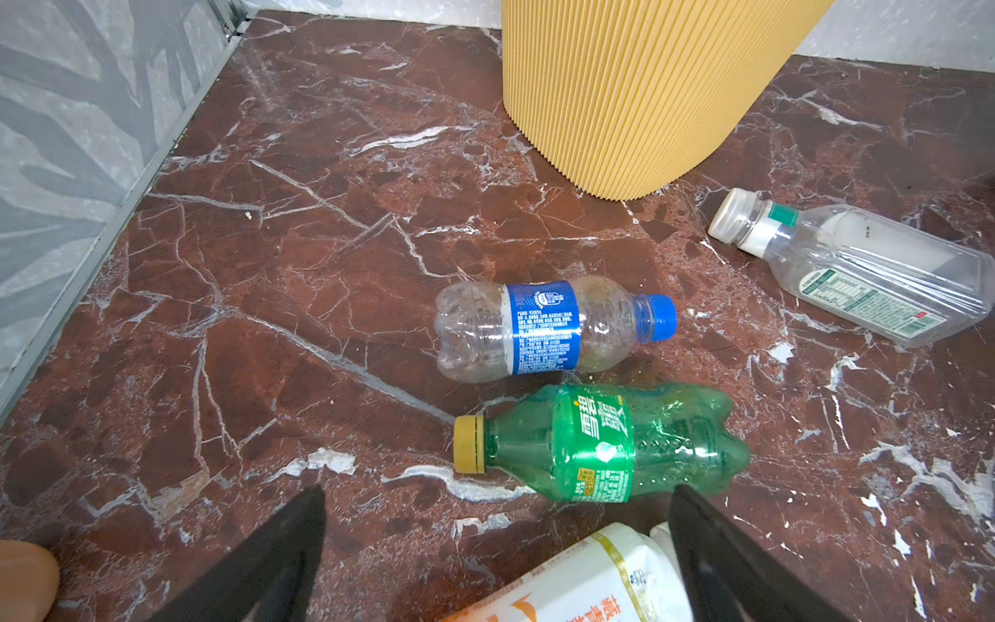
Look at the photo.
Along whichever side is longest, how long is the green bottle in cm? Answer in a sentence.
At full length, the green bottle measures close to 15.6cm.

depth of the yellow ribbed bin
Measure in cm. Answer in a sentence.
From the lens, the yellow ribbed bin is about 22.4cm away.

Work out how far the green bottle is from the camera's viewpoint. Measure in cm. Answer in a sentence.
The green bottle appears at a camera distance of 18.0cm.

